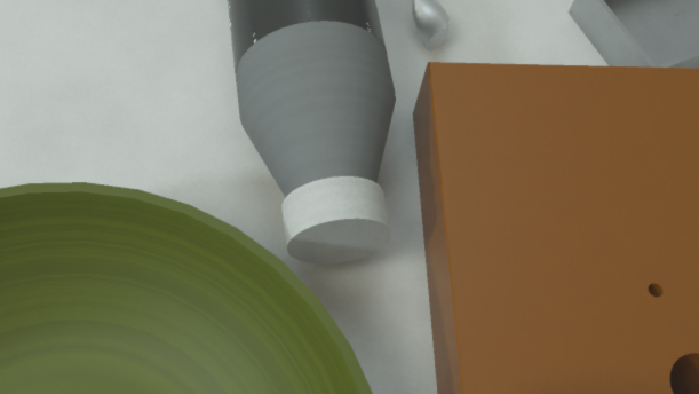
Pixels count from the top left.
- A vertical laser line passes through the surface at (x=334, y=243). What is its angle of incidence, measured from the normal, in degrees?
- 90 degrees
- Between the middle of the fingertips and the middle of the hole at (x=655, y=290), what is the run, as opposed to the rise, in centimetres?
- 10.4 centimeters
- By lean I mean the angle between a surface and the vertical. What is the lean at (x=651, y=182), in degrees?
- 90 degrees
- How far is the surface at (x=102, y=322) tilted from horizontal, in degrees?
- 31 degrees
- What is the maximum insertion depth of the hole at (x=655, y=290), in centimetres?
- 0.5 centimeters
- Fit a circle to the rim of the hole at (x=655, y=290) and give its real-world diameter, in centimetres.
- 0.4 centimeters
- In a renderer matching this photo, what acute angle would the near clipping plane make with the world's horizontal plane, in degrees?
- 29 degrees
